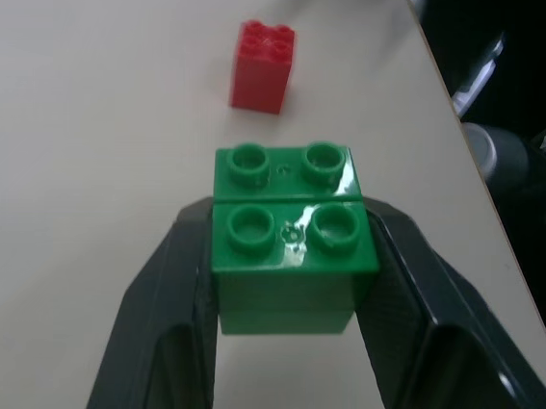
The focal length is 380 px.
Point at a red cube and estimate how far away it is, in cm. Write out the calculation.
Location: (264, 52)
Opposite edges: (255, 110), (268, 27)
Size in the image = √((268 - 255)² + (110 - 27)²) = 84 px
Real size ≈ 4.7 cm
Depth = focal length · real size / size in the image = 380 · 4.7 / 84 = 21.3 cm
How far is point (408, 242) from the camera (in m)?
0.070
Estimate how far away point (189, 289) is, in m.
0.062
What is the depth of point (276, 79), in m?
0.206
